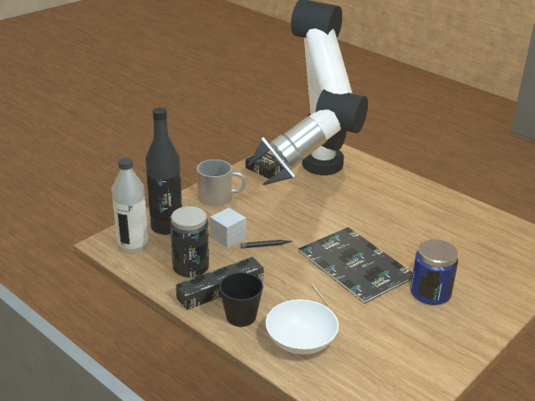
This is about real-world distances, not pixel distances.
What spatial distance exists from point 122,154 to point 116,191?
5.658ft

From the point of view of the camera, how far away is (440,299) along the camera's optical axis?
1544 mm

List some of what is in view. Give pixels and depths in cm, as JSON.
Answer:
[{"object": "box", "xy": [265, 165], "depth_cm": 197.4}, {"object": "bowl", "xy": [302, 326], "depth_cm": 148.9}]

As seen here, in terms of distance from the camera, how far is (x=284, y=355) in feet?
4.678

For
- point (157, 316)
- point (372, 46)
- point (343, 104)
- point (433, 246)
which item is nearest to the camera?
point (433, 246)

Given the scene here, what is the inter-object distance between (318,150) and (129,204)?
0.584m

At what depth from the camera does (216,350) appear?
1456mm

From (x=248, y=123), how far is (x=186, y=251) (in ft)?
6.731

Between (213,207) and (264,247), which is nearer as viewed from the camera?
(264,247)

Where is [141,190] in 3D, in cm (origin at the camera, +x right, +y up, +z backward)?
(-27.1, 2.1, -162.0)

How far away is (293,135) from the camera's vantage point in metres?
1.639

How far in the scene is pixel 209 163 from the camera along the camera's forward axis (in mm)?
1883

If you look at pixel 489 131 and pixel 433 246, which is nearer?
pixel 433 246

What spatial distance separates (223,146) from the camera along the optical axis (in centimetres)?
336.9

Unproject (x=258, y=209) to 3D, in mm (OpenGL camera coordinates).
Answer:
(-22, -22, -1850)

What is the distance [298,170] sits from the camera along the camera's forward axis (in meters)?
2.012

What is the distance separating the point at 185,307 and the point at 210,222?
0.257 m

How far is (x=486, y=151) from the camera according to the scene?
11.087 ft
